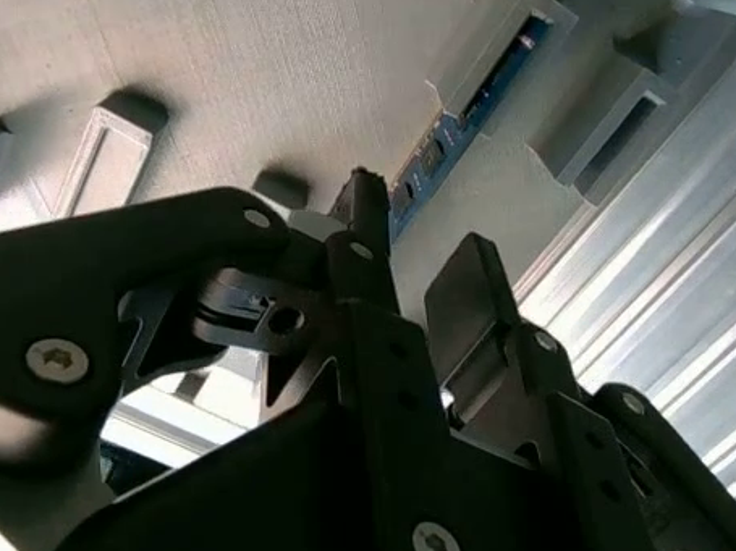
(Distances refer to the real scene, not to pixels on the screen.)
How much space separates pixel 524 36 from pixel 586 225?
7.7cm

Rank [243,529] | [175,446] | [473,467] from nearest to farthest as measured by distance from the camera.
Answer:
[243,529] < [473,467] < [175,446]

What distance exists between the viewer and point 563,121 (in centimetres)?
18.0

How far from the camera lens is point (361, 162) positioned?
19.3cm

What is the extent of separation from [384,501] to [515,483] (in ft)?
0.091

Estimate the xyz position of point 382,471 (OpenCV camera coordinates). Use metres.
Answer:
(0.002, 0.022, 0.073)

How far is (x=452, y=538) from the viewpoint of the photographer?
69mm

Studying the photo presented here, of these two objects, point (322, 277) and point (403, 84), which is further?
point (403, 84)

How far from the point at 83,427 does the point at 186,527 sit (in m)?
0.017

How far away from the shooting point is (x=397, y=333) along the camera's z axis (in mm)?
99

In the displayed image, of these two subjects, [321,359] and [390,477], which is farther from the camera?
[321,359]

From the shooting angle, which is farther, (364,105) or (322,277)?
(364,105)

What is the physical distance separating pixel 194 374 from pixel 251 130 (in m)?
0.102

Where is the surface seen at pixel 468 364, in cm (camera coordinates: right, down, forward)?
(2.1, 1.8, 13.3)

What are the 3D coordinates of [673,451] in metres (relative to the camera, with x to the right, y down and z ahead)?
(0.055, 0.031, 0.113)

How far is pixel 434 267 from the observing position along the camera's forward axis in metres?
0.211

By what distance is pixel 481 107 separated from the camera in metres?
0.161

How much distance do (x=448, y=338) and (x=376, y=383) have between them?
6.0cm

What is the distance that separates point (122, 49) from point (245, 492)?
0.148m

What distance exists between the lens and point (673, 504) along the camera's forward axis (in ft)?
0.335

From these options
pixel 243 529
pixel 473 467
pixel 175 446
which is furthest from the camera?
pixel 175 446

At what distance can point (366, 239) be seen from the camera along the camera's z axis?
0.128 metres

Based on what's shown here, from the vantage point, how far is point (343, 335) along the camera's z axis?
96 millimetres
